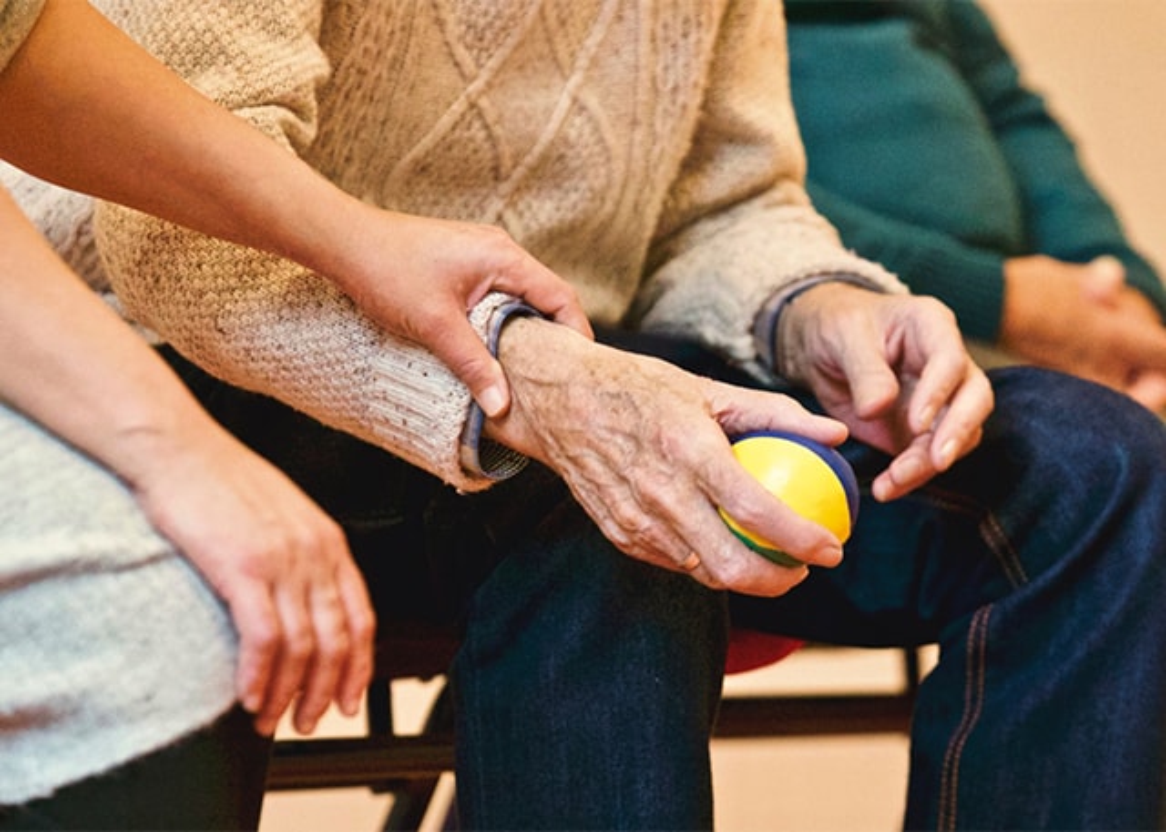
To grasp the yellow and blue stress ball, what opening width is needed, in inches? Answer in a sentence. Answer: The width across the yellow and blue stress ball works out to 2.5 inches.
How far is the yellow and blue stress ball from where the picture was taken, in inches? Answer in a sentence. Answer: Seen from the camera, the yellow and blue stress ball lies at a depth of 36.8 inches.
